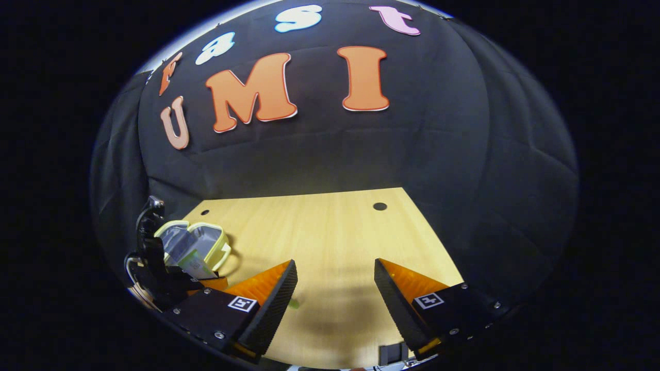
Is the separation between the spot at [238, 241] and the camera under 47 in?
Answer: Yes.
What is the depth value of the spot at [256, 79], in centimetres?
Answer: That's 40.5 cm.
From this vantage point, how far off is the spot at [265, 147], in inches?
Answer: It's 23.1 in away.
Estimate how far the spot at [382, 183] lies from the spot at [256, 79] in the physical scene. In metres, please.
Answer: Estimated: 0.689 m.
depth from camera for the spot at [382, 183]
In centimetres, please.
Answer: I'd estimate 68.8 cm.
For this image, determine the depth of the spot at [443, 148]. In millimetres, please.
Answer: 547 mm or so.
